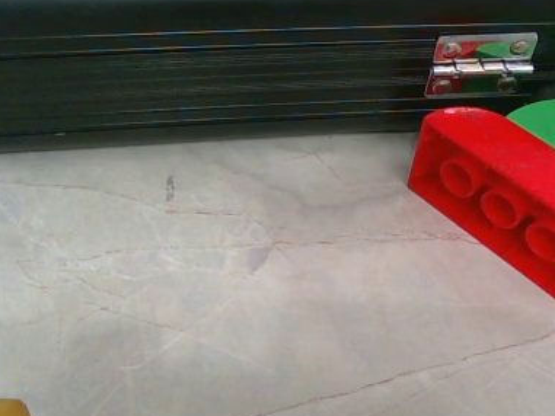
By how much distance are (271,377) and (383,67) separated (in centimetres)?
9.6

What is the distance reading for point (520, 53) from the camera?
168 mm

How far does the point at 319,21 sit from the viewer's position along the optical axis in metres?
0.158

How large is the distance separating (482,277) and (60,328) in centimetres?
12.3

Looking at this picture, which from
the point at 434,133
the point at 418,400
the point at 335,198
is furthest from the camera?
the point at 335,198

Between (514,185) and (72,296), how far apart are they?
12.9cm

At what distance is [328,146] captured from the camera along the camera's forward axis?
0.664 ft

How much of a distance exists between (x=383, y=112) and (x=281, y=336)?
0.080 meters

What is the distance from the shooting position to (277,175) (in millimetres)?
195

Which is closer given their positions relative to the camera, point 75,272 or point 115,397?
point 115,397

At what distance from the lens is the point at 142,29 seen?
0.518 feet

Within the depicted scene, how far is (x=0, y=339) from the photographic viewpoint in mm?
160

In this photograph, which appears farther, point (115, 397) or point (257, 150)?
point (257, 150)

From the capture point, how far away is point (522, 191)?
151 millimetres

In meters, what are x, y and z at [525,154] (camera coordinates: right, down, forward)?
(0.069, -0.015, 0.154)

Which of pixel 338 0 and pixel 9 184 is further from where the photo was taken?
pixel 9 184

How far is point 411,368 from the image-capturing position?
15.2 centimetres

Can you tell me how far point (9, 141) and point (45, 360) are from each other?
0.242 ft

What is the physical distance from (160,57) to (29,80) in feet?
0.127

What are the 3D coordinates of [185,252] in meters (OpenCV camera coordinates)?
(-0.028, 0.014, 0.177)

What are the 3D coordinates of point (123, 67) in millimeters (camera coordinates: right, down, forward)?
(-44, -40, 167)

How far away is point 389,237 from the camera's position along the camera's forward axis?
0.585 ft

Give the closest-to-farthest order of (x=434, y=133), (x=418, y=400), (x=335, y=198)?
(x=418, y=400) < (x=434, y=133) < (x=335, y=198)
